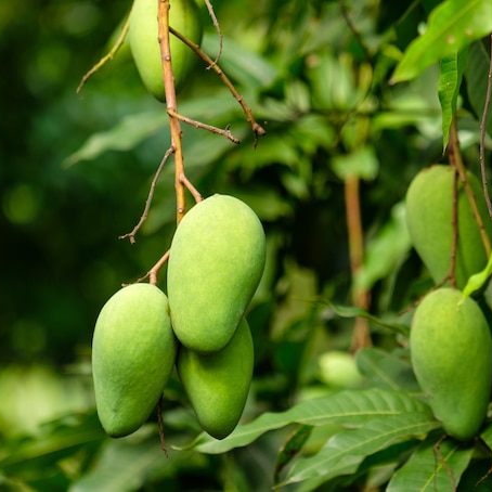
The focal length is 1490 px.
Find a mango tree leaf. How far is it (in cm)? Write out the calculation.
Location: (322, 414)
Endpoints: (188, 447), (424, 403)
Size in the image = sqrt((424 - 188)**2 + (447 - 403)**2) = 240 px
Physical size ~ 19.4 cm
Depth = focal length * physical size / size in the image = 1490 * 19.4 / 240 = 120.4 cm
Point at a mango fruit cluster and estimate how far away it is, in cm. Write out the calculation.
Location: (447, 308)
Endpoints: (440, 165), (460, 438)
Size in the image = sqrt((460 - 440)**2 + (438 - 165)**2) = 274 px
Physical size ~ 20.7 cm
Depth = focal length * physical size / size in the image = 1490 * 20.7 / 274 = 112.6 cm
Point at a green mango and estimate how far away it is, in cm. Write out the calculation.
Location: (214, 271)
Endpoints: (197, 351), (230, 196)
Size in the image = sqrt((230 - 197)**2 + (351 - 196)**2) = 158 px
Physical size ~ 9.9 cm
Depth = focal length * physical size / size in the image = 1490 * 9.9 / 158 = 93.4 cm
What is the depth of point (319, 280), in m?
1.787
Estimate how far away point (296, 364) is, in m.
1.635
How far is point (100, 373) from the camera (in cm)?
94.8
